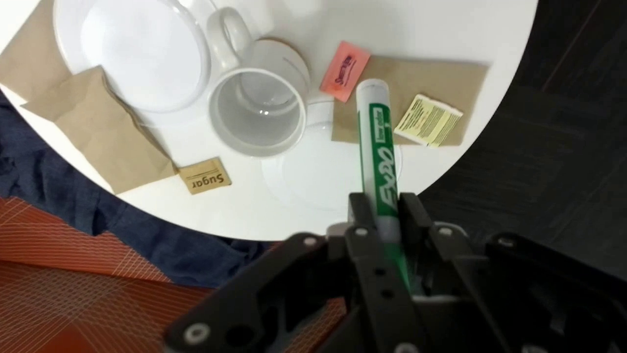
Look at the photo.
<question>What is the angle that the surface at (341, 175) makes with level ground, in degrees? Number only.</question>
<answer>0</answer>
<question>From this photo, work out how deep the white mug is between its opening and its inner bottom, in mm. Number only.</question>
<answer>98</answer>
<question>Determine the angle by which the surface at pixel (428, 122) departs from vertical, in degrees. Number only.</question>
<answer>88</answer>
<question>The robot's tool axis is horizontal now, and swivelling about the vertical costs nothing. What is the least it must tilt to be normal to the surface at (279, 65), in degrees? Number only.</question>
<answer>2</answer>
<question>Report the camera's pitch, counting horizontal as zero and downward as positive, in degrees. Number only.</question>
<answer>54</answer>
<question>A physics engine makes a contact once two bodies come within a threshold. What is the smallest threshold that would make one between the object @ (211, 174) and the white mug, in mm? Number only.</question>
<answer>102</answer>
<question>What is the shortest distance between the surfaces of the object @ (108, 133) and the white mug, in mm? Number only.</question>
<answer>132</answer>
